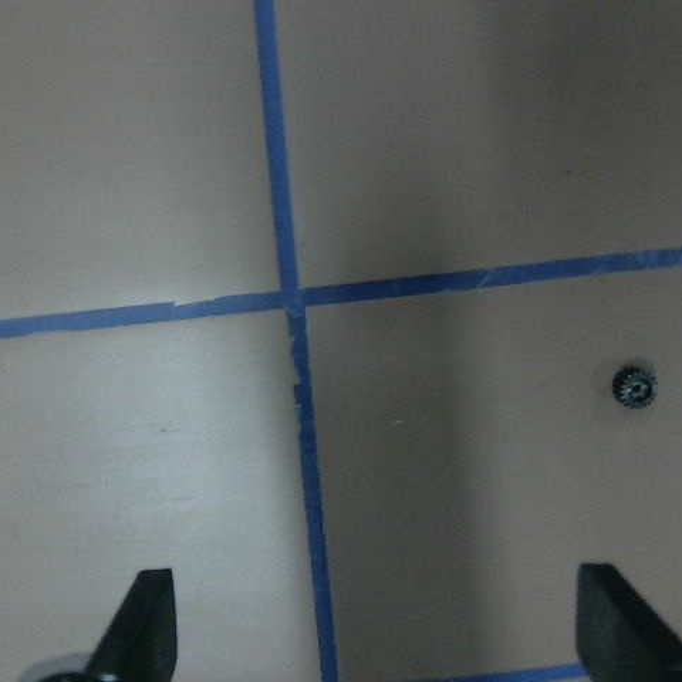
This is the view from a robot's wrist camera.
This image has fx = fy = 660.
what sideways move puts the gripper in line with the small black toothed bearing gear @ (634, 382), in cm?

right: 15.7 cm

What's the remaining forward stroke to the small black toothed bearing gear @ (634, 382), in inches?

roughly 8.0 in

